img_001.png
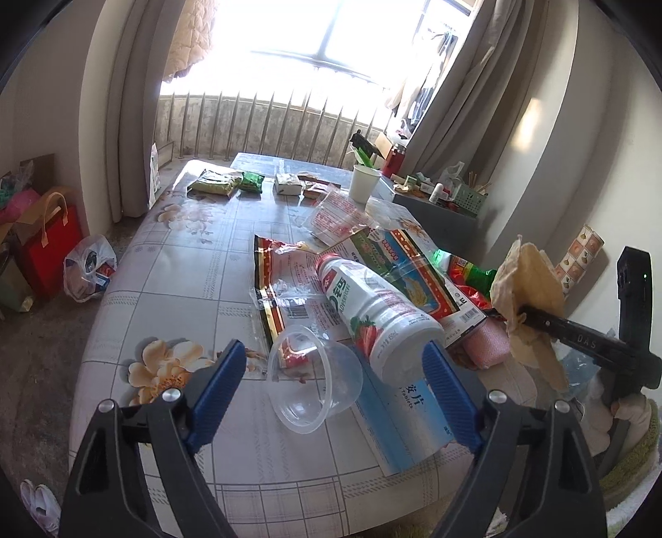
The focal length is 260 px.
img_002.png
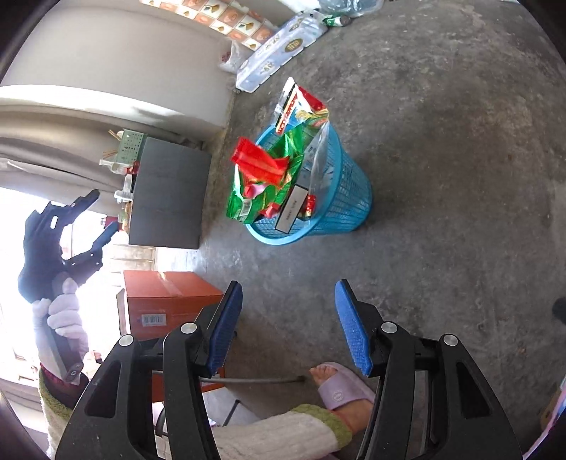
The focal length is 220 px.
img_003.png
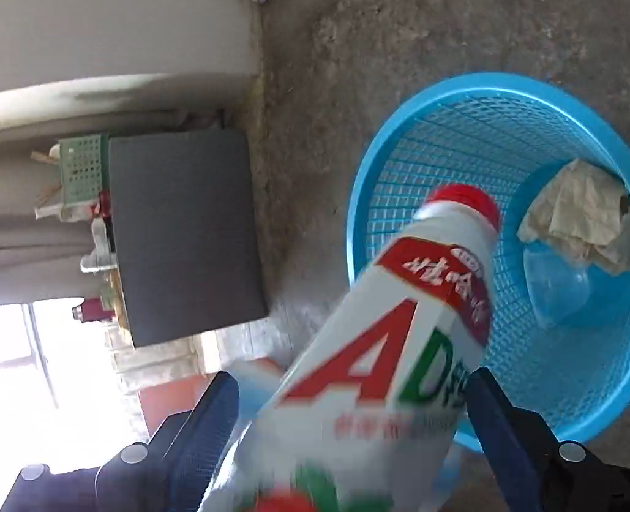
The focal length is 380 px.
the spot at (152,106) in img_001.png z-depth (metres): 0.71
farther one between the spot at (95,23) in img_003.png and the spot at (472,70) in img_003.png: spot at (95,23) in img_003.png
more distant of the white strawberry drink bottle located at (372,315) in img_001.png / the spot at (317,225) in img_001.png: spot at (317,225) in img_001.png
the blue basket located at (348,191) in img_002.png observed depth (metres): 0.36
